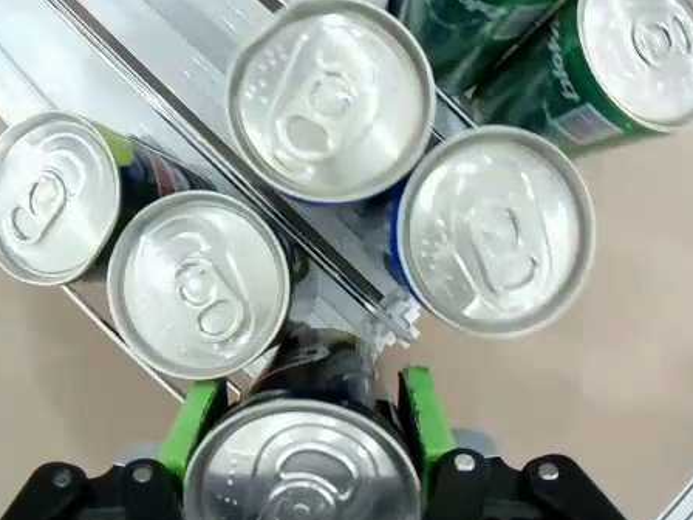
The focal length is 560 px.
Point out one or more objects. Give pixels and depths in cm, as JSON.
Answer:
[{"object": "dark can", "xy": [302, 491], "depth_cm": 10.4}]

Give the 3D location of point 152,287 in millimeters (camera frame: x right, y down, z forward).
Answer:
(-52, 8, 143)

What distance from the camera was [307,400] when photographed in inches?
4.33

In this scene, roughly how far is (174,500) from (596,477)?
279 mm

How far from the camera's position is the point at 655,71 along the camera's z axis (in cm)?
13.4

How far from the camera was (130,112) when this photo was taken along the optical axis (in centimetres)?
26.2

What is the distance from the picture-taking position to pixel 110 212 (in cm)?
14.8

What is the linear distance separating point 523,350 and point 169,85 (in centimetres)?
22.9

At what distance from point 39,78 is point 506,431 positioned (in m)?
0.32

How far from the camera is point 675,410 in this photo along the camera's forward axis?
289 millimetres

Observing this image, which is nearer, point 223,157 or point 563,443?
point 223,157

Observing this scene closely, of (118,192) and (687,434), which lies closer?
(118,192)

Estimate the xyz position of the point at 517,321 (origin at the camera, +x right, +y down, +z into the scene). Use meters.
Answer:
(0.044, 0.016, 0.137)

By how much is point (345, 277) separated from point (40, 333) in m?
0.17

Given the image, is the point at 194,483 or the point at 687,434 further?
the point at 687,434

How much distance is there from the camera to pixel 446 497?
0.10m

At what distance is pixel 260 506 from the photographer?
0.10 metres

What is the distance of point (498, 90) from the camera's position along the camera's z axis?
211 millimetres
